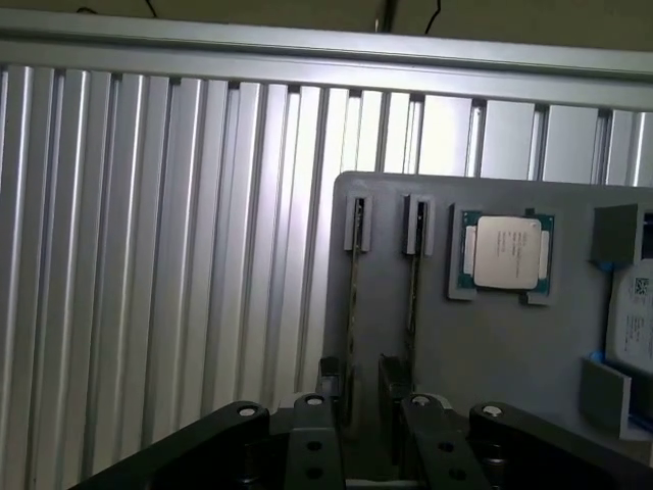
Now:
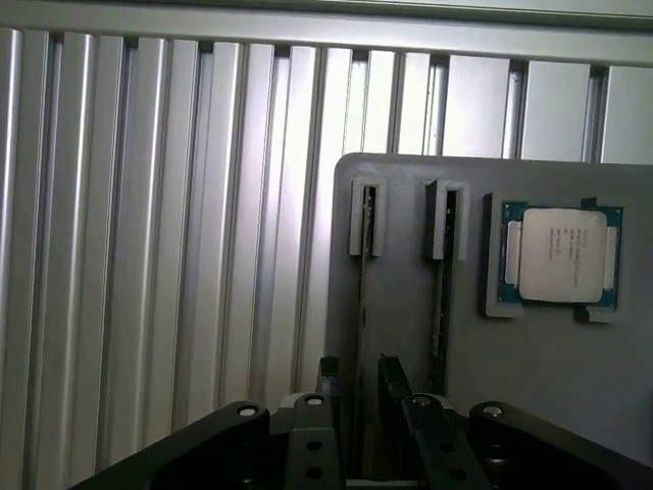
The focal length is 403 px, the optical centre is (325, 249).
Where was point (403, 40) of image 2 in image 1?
[389, 82]
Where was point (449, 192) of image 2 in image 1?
[420, 203]
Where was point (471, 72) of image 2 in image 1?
[442, 108]
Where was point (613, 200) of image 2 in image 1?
[547, 210]
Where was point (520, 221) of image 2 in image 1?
[475, 225]
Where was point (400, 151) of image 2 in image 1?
[385, 170]
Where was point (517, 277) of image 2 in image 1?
[473, 268]
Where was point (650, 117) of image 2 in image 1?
[581, 145]
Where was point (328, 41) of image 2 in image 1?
[330, 82]
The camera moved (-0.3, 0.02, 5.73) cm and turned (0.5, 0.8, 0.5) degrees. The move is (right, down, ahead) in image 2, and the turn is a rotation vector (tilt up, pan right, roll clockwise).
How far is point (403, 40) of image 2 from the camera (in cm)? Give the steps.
Match in image 1: (389, 82)
Lens distortion: small
Corrected for the turn = (389, 82) rotated by (-0.5, -0.8, -0.5) degrees = (382, 86)
Disparity in y = 86 - 40 = 46 px
Pixels from centre = 86 - 249 = -163 px
Depth = (focal length * move down - pixels from centre * move ahead) / disparity = (403 * 0.02 - (-163) * 5.73) / 46 = (8.06 - (-933.99)) / 46 = 942.05 / 46 = 20.5 cm
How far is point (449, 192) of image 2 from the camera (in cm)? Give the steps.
Match in image 1: (420, 203)
Lens distortion: small
Corrected for the turn = (420, 203) rotated by (-0.5, -0.8, -0.5) degrees = (414, 206)
Disparity in x = 414 - 449 = -35 px
Pixels from centre = 414 - 325 = 89 px
Depth = (focal length * move right - pixels from centre * move ahead) / disparity = (403 * (-0.3) - 89 * 5.73) / (-35) = (-120.9 - 509.97) / (-35) = -630.87 / (-35) = 18.0 cm
